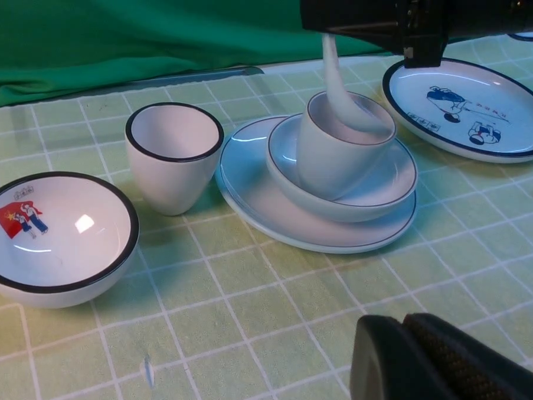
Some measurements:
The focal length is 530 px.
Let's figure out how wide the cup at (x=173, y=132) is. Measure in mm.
68 millimetres

